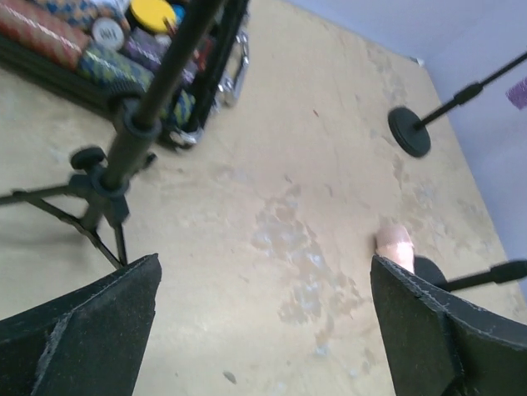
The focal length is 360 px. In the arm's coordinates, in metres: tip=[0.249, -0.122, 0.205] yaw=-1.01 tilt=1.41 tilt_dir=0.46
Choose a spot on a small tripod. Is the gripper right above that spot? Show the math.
Small tripod: at (98, 182)
Where the gripper would land: (141, 336)
Gap right in the picture ≈ -0.065 m
Gap up in the picture ≈ 0.067 m
Picture right, in the arm's axes = (cos(yaw), sin(yaw)) = (cos(-1.01), sin(-1.01)) = (0.532, -0.847)
Picture up, in the arm's axes = (-sin(yaw), cos(yaw)) = (0.847, 0.532)
Move = gap right · picture right + gap up · picture up = -0.065 · (0.532, -0.847) + 0.067 · (0.847, 0.532) = (0.022, 0.091) m
Target = tip + move = (0.249, -0.122) + (0.022, 0.091) = (0.271, -0.031) m
Distance to move = √(0.022² + 0.091²) = 0.094 m
Lined up (within 0.02 m)? 0.094 ≥ 0.02, so no
